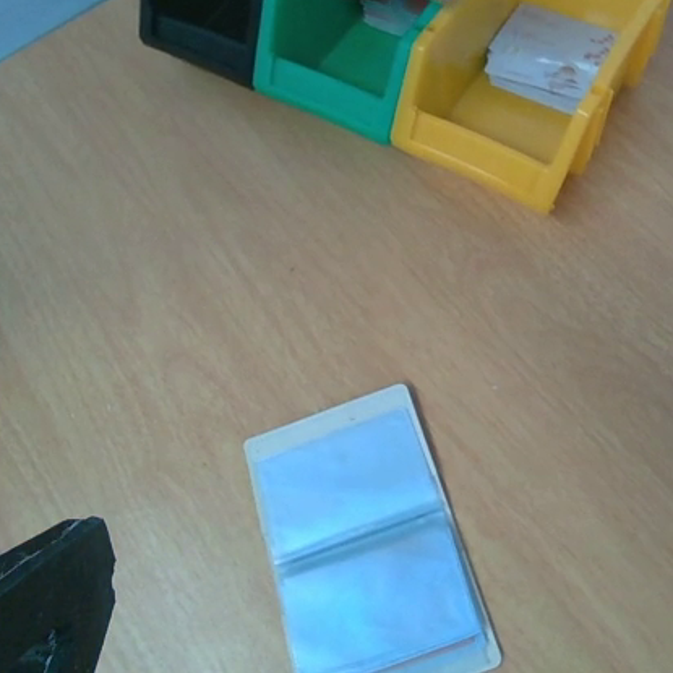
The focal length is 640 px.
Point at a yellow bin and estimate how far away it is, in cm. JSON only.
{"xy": [524, 133], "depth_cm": 45.3}
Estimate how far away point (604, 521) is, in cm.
34.1
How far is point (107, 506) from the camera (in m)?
0.380
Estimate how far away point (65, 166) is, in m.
0.501
